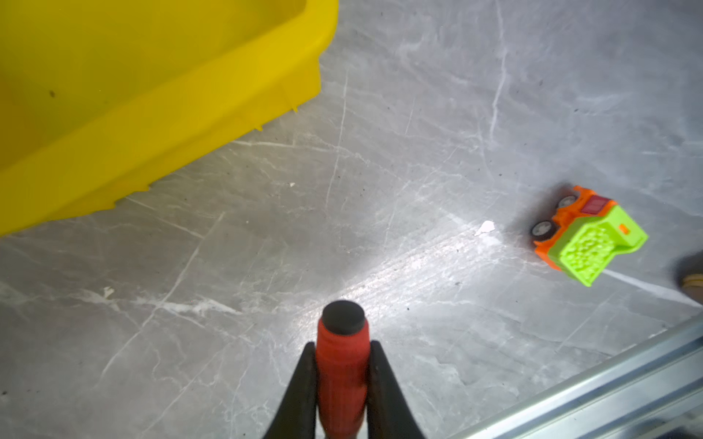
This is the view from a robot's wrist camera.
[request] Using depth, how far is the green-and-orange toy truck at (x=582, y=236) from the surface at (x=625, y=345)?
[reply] Roughly 108 millimetres
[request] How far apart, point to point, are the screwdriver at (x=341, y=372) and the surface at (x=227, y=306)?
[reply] Roughly 115 millimetres
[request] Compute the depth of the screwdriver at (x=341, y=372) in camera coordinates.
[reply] Roughly 79 millimetres
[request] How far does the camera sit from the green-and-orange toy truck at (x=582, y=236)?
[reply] Roughly 137 millimetres
